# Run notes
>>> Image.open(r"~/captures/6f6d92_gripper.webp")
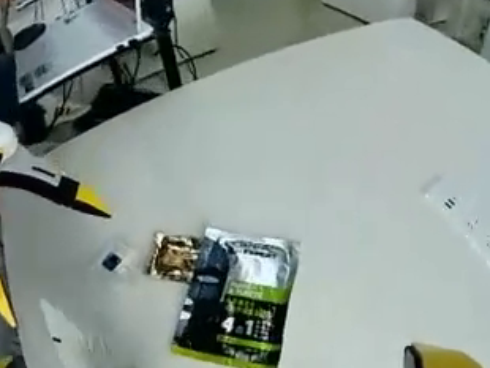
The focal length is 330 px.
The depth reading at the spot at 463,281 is 34 cm.
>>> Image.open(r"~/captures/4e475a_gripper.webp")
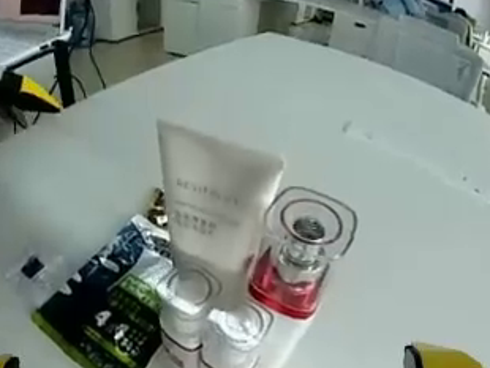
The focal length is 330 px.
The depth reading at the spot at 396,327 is 27 cm.
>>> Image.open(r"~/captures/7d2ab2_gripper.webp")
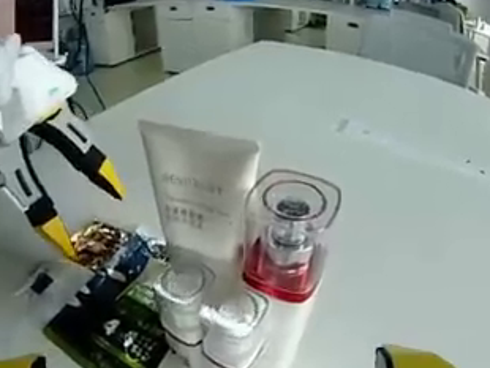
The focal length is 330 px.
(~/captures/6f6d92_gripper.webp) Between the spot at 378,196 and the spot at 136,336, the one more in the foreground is the spot at 136,336.
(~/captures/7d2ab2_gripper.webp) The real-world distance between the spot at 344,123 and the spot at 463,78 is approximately 73 cm.
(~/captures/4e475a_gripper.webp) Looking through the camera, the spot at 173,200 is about 16 cm away.
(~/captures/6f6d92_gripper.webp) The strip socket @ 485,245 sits 36 cm from the camera.
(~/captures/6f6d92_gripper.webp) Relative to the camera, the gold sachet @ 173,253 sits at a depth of 39 cm.
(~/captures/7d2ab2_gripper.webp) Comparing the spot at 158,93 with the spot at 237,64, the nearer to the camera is the spot at 158,93.
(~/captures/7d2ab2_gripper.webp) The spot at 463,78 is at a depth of 93 cm.
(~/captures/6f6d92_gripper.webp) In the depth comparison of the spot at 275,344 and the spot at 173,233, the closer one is the spot at 275,344.
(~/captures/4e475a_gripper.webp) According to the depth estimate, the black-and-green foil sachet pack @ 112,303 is 26 cm from the camera.
